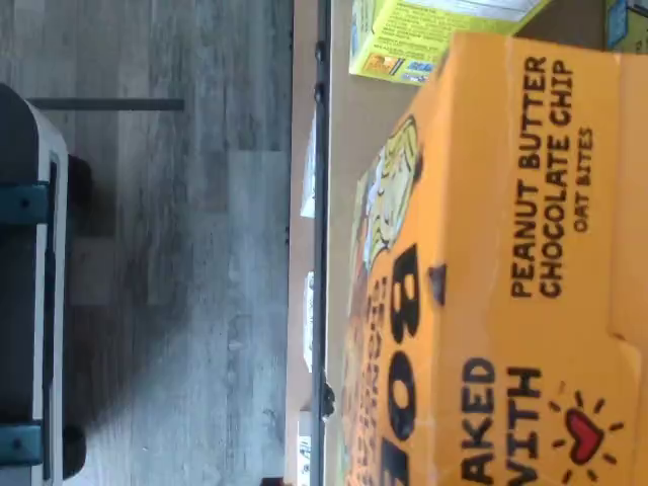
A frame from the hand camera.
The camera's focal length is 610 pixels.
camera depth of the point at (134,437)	94.3 centimetres
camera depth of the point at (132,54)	99.5 centimetres
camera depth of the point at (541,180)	11.9 centimetres
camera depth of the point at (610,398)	11.7 centimetres
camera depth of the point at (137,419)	94.6 centimetres
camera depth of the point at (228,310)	97.4 centimetres
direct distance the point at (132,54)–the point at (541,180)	99.9 centimetres
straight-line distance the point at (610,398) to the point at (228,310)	88.7 centimetres
